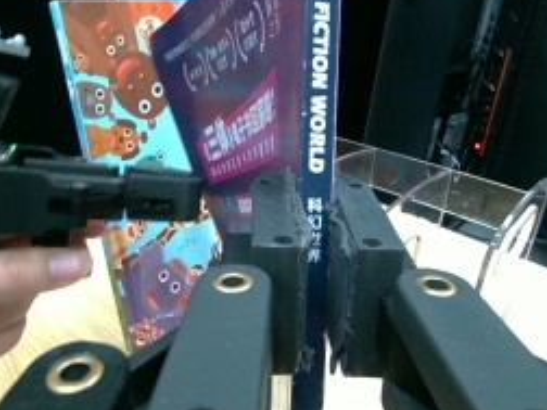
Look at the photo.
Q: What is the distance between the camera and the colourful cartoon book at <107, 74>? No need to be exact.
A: 31 centimetres
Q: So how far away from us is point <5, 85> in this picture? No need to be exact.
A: 21 centimetres
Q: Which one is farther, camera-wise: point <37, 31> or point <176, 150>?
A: Point <37, 31>
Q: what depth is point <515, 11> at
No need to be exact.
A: 176 centimetres
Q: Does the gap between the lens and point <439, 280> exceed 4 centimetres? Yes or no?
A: Yes
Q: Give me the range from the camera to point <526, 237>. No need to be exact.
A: 35 centimetres
